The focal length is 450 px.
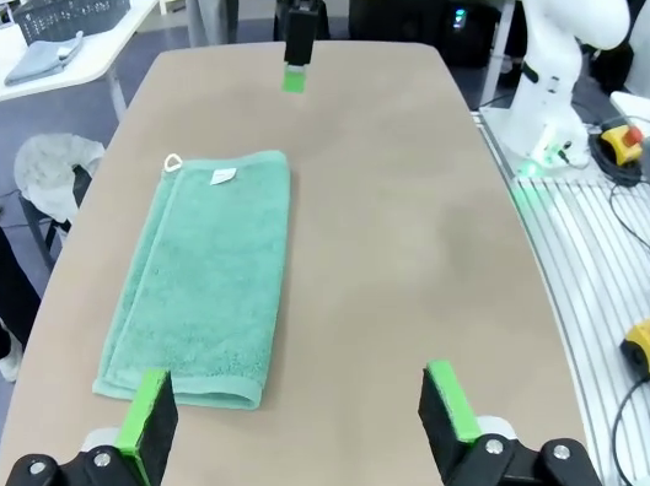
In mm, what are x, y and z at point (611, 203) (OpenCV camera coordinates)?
(597, -86, 795)

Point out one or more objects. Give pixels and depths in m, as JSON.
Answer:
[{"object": "basket", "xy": [71, 4], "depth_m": 0.916}]

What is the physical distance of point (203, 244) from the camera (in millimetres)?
513

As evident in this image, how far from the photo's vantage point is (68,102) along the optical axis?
94.87 inches

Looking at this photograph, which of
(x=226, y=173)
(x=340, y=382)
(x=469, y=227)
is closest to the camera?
(x=340, y=382)

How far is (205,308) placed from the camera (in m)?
0.455

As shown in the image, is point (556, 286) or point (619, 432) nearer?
point (619, 432)

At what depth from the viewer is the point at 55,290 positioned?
0.468 metres

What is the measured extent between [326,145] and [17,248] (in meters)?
1.674

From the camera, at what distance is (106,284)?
476mm

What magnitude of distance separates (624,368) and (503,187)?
344mm

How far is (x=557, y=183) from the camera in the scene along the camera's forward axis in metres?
0.821

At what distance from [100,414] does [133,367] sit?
2.34 inches

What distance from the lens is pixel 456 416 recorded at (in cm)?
10.6

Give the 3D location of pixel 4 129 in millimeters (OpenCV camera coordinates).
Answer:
(-2022, -745, 2255)

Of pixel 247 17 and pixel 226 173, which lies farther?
pixel 247 17

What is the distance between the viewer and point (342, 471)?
353mm

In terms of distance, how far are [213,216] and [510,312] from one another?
1.217 feet
